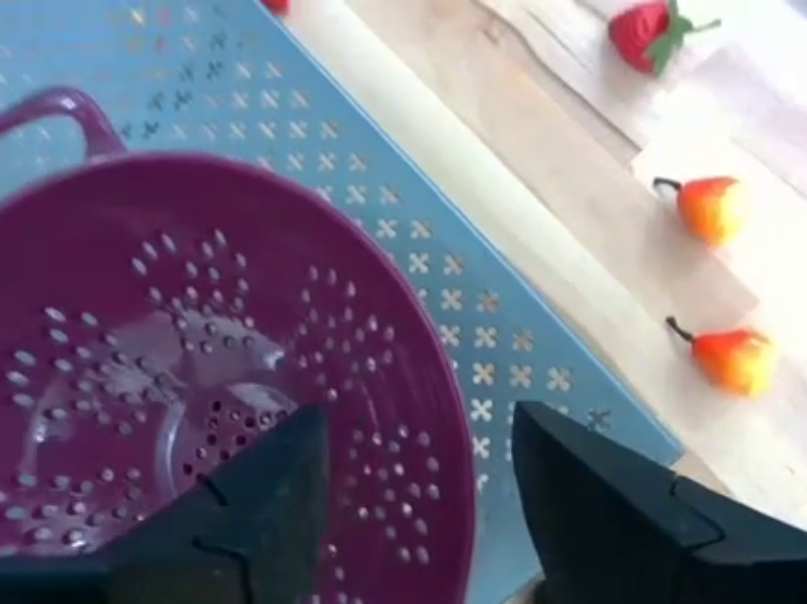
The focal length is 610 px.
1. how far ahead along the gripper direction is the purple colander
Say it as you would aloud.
seven centimetres
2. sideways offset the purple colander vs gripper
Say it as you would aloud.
left: seven centimetres
